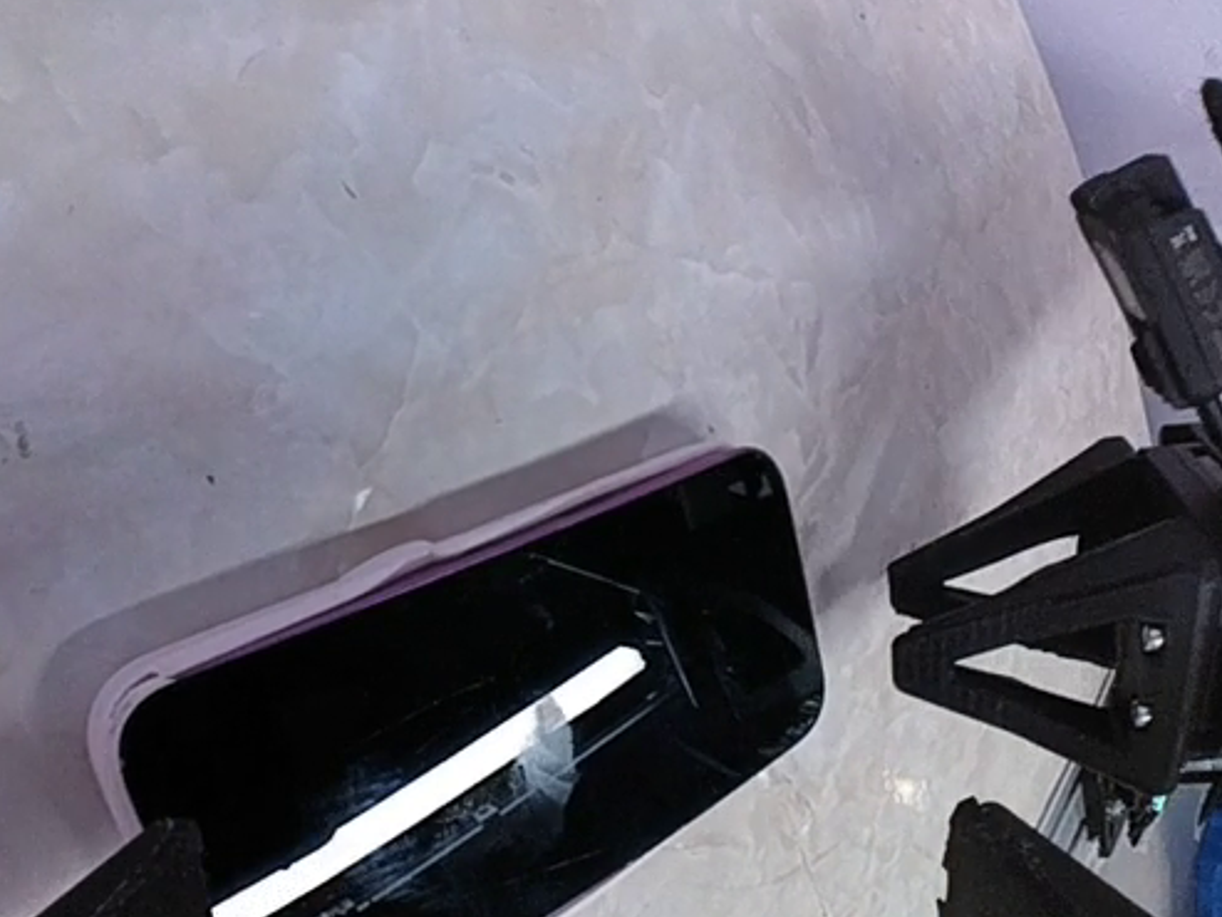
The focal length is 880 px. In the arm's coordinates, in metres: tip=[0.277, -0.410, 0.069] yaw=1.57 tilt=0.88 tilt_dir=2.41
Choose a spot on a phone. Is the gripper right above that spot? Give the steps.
Phone: at (432, 764)
Spot straight below the gripper: (386, 794)
Offset right in the image ≈ 0.008 m
Offset up in the image ≈ 0.005 m
Image right, in the arm's axes = (cos(yaw), sin(yaw)) = (cos(1.57), sin(1.57)) = (0.001, 1.000)
Image up, in the arm's axes = (-sin(yaw), cos(yaw)) = (-1.000, 0.001)
Move = offset right × image right + offset up × image up = 0.008 × (0.001, 1.000) + 0.005 × (-1.000, 0.001) = (-0.005, 0.008) m
Goal = tip + move = (0.277, -0.410) + (-0.005, 0.008) = (0.272, -0.402) m
Distance to move = √((-0.005)² + 0.008²) = 0.009 m
Lined up (within 0.02 m)? 0.009 < 0.02, so yes
